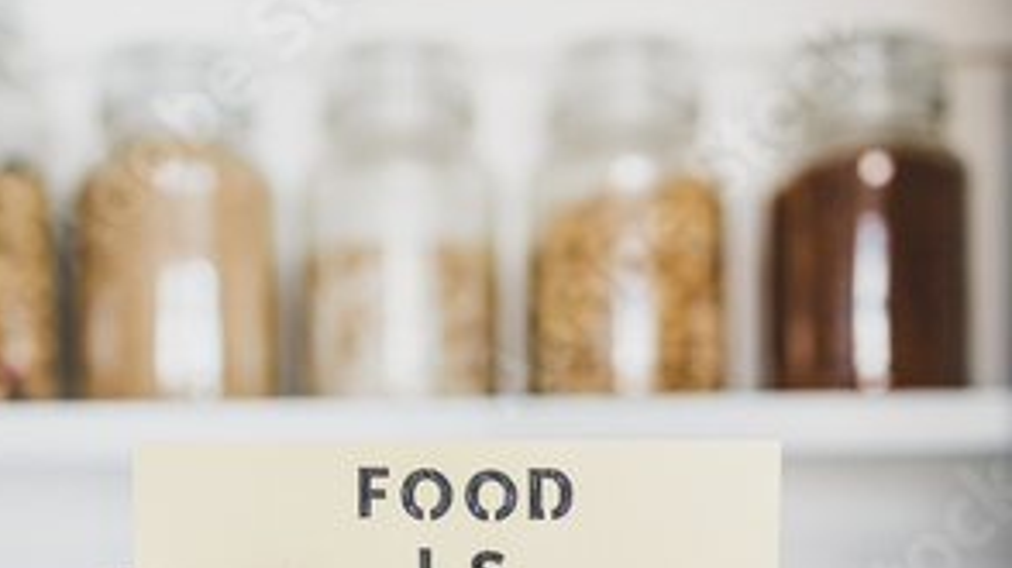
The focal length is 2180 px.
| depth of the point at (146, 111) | 105.1 centimetres |
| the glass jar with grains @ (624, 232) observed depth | 104.8 centimetres |
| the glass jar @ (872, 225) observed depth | 103.5 centimetres |
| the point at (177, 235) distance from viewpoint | 103.4 centimetres |
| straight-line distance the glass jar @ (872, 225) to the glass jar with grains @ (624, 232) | 11.7 centimetres |
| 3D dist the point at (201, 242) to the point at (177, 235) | 1.2 centimetres |
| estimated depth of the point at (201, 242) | 103.8 centimetres |
